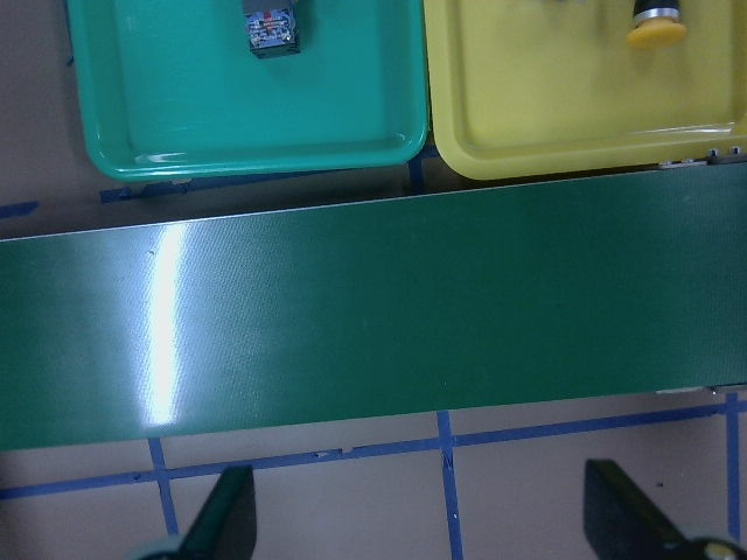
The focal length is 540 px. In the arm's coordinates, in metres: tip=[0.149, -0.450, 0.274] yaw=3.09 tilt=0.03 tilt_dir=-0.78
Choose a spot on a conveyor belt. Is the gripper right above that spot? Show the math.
Conveyor belt: pixel (374, 314)
Spot straight below the gripper: (401, 336)
Gap right in the image ≈ -0.019 m
Gap up in the image ≈ 0.016 m
Image right, in the arm's axes = (cos(yaw), sin(yaw)) = (cos(3.09), sin(3.09)) = (-0.999, 0.052)
Image up, in the arm's axes = (-sin(yaw), cos(yaw)) = (-0.052, -0.999)
Move = gap right × image right + gap up × image up = -0.019 × (-0.999, 0.052) + 0.016 × (-0.052, -0.999) = (0.018, -0.017) m
New position = tip + move = (0.149, -0.450) + (0.018, -0.017) = (0.167, -0.467) m
Length of the move = √(0.018² + (-0.017)²) = 0.025 m
Lined up (within 0.02 m)? 0.025 ≥ 0.02, so no
